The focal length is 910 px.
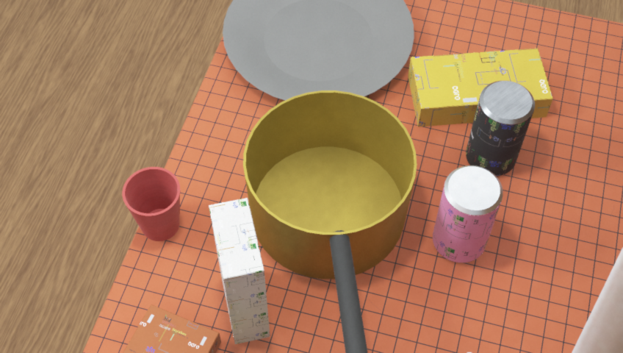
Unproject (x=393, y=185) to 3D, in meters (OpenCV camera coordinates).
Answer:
(0.104, 0.012, 1.158)

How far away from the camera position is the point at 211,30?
2288 millimetres

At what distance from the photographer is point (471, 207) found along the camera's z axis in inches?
39.52

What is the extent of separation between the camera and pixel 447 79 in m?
1.204

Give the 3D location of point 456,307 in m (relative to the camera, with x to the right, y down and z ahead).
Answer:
(0.171, 0.155, 1.071)

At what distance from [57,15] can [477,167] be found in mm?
1580

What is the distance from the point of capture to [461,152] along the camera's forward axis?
1191 millimetres

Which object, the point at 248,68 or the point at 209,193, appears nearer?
the point at 209,193

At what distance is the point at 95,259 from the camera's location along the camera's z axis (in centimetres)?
193.6

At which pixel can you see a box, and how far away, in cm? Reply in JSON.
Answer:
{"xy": [464, 79], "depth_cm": 120.4}

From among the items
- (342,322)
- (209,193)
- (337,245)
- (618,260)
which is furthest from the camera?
(209,193)

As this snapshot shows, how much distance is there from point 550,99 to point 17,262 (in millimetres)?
1231

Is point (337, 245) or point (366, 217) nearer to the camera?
point (337, 245)

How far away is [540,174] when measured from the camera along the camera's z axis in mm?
1173

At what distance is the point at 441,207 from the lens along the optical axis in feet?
3.430

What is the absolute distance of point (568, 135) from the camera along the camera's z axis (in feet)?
3.958

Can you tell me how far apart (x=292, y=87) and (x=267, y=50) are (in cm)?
8.2

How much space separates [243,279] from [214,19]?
4.897 ft
